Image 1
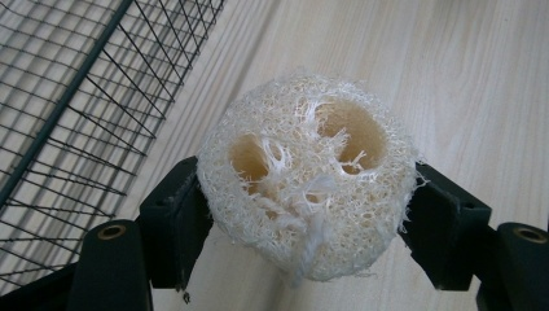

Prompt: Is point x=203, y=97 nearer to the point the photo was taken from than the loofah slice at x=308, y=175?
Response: No

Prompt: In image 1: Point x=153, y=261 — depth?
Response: Around 2.6 inches

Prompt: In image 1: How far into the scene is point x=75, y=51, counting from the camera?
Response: Around 7.7 inches

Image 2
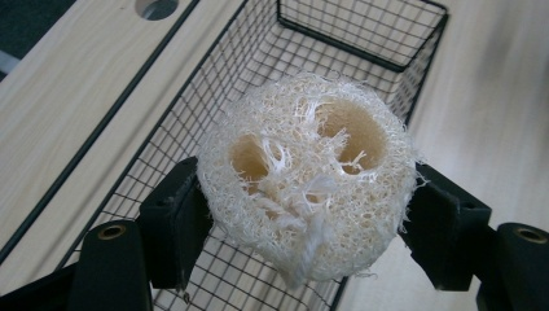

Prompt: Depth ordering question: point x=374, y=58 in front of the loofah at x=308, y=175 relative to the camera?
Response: No

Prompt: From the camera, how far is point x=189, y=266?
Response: Around 3.0 inches

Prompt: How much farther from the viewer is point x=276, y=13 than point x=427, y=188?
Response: Around 8.9 inches

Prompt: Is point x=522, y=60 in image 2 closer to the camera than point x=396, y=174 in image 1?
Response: No

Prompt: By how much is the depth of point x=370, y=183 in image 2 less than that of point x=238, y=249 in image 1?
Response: 4.0 inches

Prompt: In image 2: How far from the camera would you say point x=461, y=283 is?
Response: Around 2.8 inches

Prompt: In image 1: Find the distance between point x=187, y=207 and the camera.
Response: Around 2.8 inches

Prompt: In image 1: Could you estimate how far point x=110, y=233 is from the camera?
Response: Around 2.5 inches

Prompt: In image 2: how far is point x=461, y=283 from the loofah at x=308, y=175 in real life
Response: Around 1.9 inches

